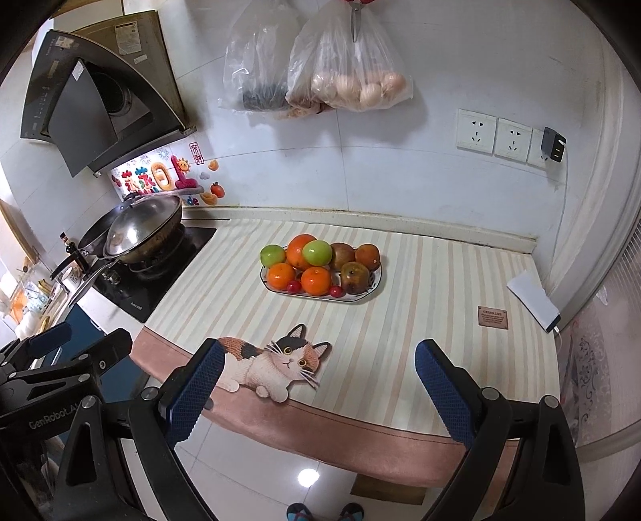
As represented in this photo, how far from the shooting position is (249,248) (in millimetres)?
687

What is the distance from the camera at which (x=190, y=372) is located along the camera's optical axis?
8.8cm

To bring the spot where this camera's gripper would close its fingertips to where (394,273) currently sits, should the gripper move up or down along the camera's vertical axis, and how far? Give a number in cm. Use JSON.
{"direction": "up", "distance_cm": 3.2}

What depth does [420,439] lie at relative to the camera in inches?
11.79

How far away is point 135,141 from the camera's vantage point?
0.56m

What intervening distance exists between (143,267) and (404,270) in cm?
74.4

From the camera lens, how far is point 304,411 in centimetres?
36.6

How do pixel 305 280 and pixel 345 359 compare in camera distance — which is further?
pixel 305 280

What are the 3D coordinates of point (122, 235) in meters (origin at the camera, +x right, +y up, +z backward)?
(-0.572, 0.108, -0.553)

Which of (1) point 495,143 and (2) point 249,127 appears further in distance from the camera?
(2) point 249,127

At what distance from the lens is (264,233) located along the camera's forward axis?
0.73 meters

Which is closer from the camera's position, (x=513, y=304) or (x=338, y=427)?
(x=338, y=427)

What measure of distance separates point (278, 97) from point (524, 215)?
631 millimetres

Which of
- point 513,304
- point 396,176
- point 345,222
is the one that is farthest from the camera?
point 345,222

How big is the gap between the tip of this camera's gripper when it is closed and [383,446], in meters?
0.31

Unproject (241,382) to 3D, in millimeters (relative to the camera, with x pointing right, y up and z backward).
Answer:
(-144, -207, -417)

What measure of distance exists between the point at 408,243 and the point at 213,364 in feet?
1.92

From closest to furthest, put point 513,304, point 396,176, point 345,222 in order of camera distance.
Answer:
1. point 513,304
2. point 396,176
3. point 345,222

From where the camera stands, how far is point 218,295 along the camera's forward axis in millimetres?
581

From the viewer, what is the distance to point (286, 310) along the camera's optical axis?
51.9 cm

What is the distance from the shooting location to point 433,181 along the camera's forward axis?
0.51 meters

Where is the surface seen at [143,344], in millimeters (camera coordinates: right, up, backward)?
(-448, -185, -500)

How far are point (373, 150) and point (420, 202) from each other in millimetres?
176

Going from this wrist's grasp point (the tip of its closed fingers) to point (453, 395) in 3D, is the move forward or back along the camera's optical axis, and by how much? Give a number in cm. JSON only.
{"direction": "back", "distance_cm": 5.3}

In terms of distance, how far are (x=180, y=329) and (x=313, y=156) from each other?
536mm

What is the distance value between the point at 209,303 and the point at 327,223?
0.39 metres

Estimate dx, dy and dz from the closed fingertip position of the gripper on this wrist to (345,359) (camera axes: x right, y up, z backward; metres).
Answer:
(0.048, -0.121, -0.296)
